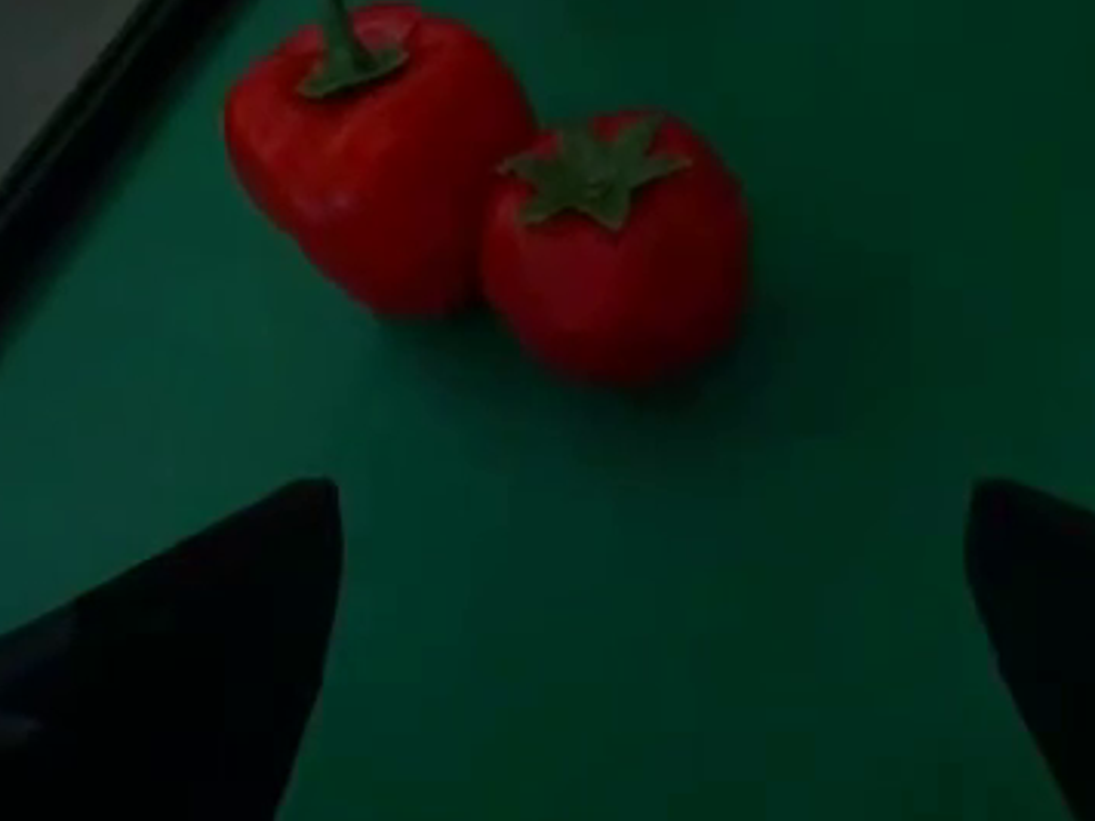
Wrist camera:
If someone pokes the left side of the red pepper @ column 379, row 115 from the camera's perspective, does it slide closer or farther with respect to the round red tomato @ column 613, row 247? closer
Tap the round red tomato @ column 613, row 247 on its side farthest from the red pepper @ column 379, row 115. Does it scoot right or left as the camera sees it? left
